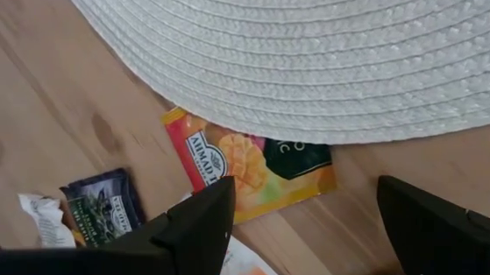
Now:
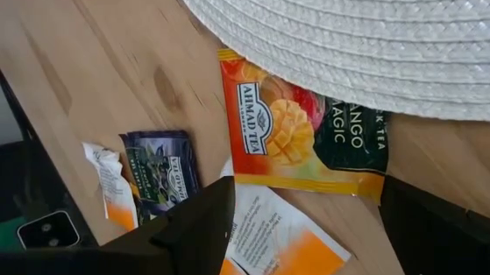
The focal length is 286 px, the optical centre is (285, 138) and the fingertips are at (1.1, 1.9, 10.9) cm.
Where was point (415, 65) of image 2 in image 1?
[304, 103]
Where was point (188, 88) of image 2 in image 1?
[125, 131]
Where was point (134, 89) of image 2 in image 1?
[77, 139]
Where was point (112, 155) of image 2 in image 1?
[52, 203]
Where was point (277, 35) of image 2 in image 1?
[197, 83]
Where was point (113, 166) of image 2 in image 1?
[53, 215]
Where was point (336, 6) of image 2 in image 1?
[240, 59]
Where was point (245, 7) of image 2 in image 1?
[169, 60]
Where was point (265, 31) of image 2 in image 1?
[187, 80]
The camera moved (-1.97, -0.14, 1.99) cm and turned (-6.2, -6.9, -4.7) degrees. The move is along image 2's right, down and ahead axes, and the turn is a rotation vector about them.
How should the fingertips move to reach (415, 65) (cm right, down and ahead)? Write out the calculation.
In image 1: (304, 103)
Lens distortion: small
Corrected for the turn = (304, 103) rotated by (6.2, 6.9, 4.7) degrees = (344, 73)
Shift in x = 344 - 415 = -71 px
Pixels from centre = 344 - 285 = 59 px
Depth = (focal length × move right - pixels from centre × move ahead) / shift = (286 × (-1.97) - 59 × 1.99) / (-71) = (-563.42 - 117.41) / (-71) = -680.83 / (-71) = 9.6 cm
Right of the camera = (x - centre x) × depth / focal length = (415 - 285) × 9.6 / 286 = 4.4 cm
Down from the camera = (y - centre y) × depth / focal length = (65 - 138) × 9.6 / 286 = -2.5 cm
From the fingertips = (right, down, depth) - fingertips = (4.4, -2.5, 9.6) - (1.1, 1.9, 10.9) = (3.3, -4.4, -1.3) cm
If I closed now, would that point be between the fingertips? no
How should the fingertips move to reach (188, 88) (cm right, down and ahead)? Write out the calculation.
In image 1: (125, 131)
Lens distortion: small
Corrected for the turn = (125, 131) rotated by (6.2, 6.9, 4.7) degrees = (168, 90)
Shift in x = 168 - 188 = -20 px
Pixels from centre = 168 - 285 = -117 px
Depth = (focal length × move right - pixels from centre × move ahead) / shift = (286 × (-1.97) - (-117) × 1.99) / (-20) = (-563.42 - (-232.83)) / (-20) = -330.59 / (-20) = 16.5 cm
Right of the camera = (x - centre x) × depth / focal length = (188 - 285) × 16.5 / 286 = -5.6 cm
Down from the camera = (y - centre y) × depth / focal length = (88 - 138) × 16.5 / 286 = -2.9 cm
From the fingertips = (right, down, depth) - fingertips = (-5.6, -2.9, 16.5) - (1.1, 1.9, 10.9) = (-6.7, -4.8, 5.6) cm
If I closed now, would that point be between the fingertips? no
